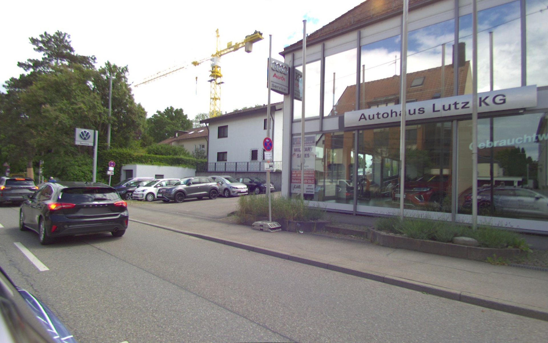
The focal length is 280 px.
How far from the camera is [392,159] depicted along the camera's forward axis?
21957 mm

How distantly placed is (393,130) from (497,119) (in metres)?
3.48

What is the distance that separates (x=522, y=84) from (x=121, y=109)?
32151 mm

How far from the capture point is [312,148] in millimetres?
11121

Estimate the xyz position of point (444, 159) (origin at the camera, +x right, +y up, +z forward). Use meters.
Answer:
(13.08, 0.83, 21.35)

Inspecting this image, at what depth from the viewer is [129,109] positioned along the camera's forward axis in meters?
29.3

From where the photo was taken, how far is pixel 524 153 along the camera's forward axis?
60.2ft

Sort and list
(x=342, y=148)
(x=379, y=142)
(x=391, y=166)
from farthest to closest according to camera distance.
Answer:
(x=391, y=166) → (x=342, y=148) → (x=379, y=142)

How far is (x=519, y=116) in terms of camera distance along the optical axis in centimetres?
891

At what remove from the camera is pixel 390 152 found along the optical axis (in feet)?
61.4

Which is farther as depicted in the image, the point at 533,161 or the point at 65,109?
the point at 65,109

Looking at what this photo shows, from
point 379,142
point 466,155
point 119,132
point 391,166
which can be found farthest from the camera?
point 119,132

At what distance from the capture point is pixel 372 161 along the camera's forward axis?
64.7ft

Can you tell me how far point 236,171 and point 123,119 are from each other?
12895 mm

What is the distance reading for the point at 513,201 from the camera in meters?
13.9

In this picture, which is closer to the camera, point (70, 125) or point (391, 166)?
point (391, 166)

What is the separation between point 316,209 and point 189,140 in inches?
1522

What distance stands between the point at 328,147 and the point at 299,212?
24.6 ft

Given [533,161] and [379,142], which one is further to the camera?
[533,161]

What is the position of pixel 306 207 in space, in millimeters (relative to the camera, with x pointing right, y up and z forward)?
(1051, -1020, 8196)

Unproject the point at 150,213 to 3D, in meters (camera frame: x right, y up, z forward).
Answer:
(-5.21, -1.83, 12.40)

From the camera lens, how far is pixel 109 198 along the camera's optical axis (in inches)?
264

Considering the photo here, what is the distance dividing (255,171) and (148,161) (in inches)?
479
